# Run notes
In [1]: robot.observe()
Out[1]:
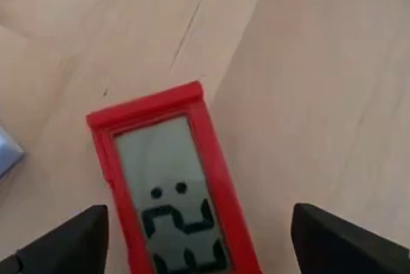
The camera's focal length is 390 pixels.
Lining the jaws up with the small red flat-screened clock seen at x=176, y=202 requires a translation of 0.3 inches to the left and 0.1 inches up.
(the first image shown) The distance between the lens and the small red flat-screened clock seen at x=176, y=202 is 4.4 inches.
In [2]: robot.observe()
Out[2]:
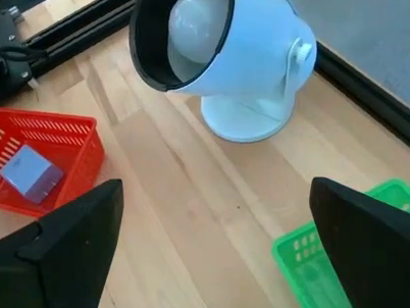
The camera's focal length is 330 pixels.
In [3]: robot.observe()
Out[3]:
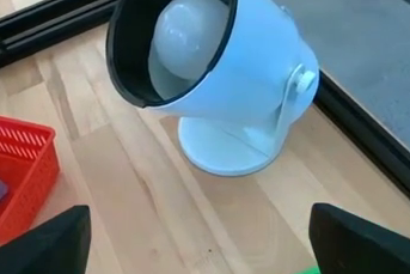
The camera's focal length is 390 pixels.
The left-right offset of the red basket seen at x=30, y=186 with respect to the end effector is 5.1 inches to the left.
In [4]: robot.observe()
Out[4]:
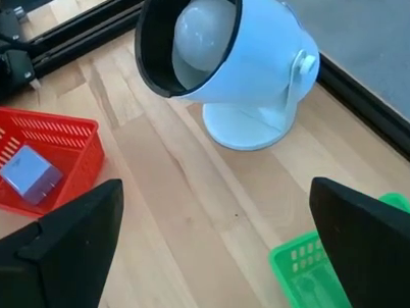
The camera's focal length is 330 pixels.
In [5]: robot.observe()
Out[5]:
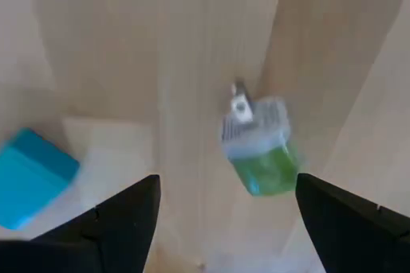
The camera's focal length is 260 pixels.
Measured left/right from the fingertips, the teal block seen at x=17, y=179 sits 4.2 inches to the left.
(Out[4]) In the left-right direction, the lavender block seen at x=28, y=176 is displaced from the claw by 7.5 inches to the left.
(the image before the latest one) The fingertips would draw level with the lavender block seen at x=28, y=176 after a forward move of 9.2 inches.
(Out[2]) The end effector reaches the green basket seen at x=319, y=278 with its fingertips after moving 3.9 inches to the right, 6.0 inches down and 4.7 inches forward.
